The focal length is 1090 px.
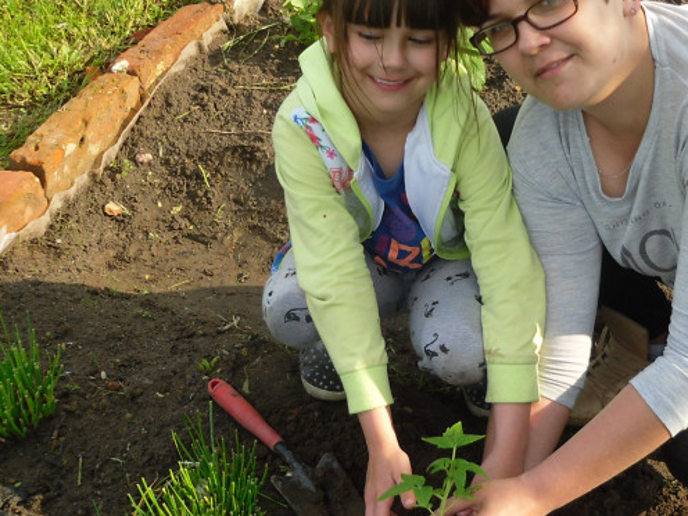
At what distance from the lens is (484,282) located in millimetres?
2218

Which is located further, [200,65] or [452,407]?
[200,65]

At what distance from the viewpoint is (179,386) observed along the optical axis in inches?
106

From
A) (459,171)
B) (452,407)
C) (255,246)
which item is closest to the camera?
(459,171)

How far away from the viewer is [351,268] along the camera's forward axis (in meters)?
2.25

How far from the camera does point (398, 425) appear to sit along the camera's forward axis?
2.58m

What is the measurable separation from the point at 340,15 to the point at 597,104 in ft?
1.65

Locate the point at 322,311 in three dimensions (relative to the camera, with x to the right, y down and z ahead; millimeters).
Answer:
(-41, 108, 2237)

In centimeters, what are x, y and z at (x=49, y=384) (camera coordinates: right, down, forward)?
(-66, 29, 258)

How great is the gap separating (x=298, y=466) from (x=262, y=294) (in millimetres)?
582

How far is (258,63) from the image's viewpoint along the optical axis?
374 centimetres

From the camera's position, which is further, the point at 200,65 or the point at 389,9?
the point at 200,65

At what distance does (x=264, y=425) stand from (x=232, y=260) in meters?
0.84

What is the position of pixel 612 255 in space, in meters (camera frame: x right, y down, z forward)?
(0.57, 0.00, 2.28)

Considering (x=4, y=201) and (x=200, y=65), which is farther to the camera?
(x=200, y=65)

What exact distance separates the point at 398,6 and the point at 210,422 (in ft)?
3.49

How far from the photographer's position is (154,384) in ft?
8.87

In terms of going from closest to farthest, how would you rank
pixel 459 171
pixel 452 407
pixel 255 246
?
pixel 459 171 → pixel 452 407 → pixel 255 246

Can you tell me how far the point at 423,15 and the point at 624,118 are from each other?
0.42m

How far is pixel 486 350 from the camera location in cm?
213

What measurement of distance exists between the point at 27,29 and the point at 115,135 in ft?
1.79

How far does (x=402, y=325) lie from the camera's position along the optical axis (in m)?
2.92

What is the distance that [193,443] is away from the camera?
242 centimetres
